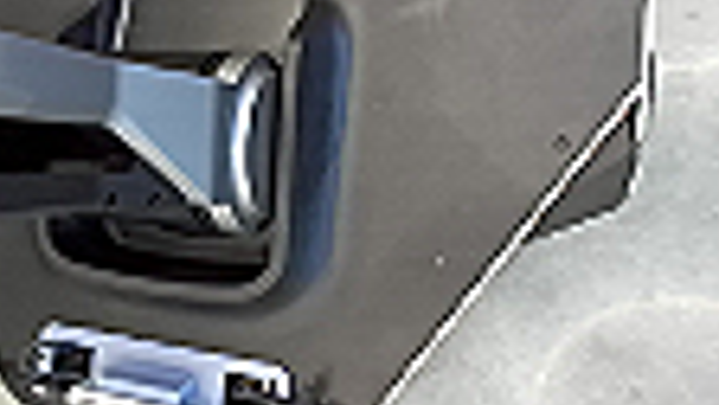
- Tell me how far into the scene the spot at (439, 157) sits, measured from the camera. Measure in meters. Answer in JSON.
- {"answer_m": 0.393}
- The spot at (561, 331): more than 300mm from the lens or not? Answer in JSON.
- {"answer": true}
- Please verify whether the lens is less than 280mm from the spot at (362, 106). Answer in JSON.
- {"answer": false}
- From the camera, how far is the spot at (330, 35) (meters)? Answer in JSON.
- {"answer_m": 0.399}
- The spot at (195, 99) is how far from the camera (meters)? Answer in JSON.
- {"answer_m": 0.324}
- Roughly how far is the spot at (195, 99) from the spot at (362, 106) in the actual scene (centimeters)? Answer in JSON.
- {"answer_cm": 12.6}
